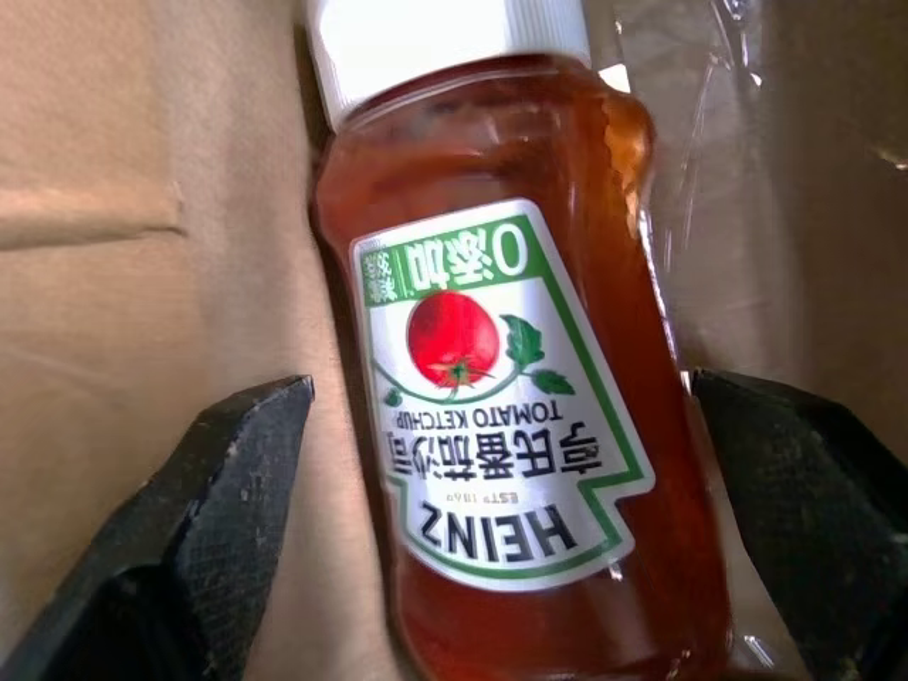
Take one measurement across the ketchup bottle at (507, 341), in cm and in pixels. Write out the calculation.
True size ≈ 5.3 cm
Opposite edges: (362, 365), (660, 316)
Size in pixels = √((660 - 362)² + (365 - 316)²) = 302 px
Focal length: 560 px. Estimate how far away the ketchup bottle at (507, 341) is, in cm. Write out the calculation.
Depth = focal length × true size / size in pixels = 560 × 5.3 / 302 = 9.8 cm
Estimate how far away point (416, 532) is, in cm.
9.5
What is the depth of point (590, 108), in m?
0.09
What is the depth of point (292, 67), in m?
0.11
